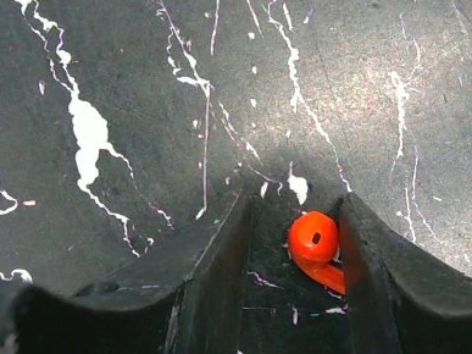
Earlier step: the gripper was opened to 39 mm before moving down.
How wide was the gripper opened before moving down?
39 mm

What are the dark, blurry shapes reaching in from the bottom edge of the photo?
Gripper fingers

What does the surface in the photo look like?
It is a black, marble-like surface with white veins.

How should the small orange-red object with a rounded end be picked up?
Gently, with a light squeeze

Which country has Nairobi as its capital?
Kenya

